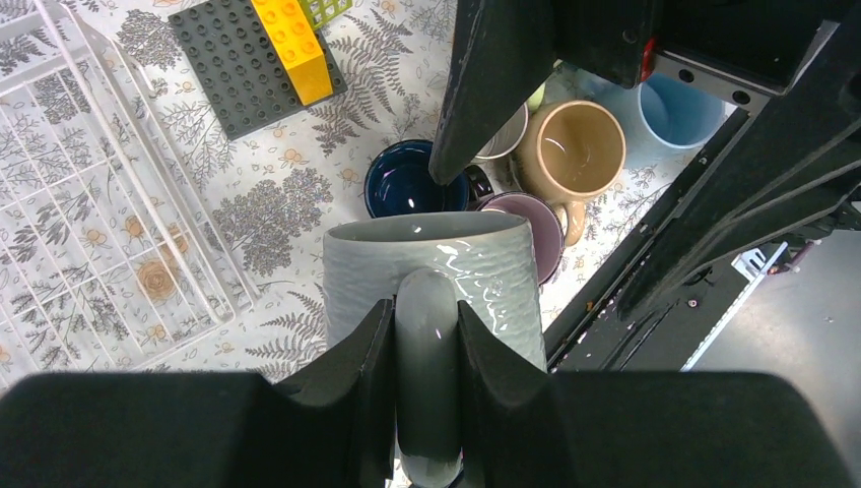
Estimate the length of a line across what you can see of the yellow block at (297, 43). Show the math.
Real span ~ 3.1 cm
Opposite edges: (278, 53), (314, 36)
Span in the image = sqrt((314 - 278)**2 + (53 - 36)**2) = 40 px
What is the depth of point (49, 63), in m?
0.41
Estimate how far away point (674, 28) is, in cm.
15.4
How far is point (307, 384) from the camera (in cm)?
7.5
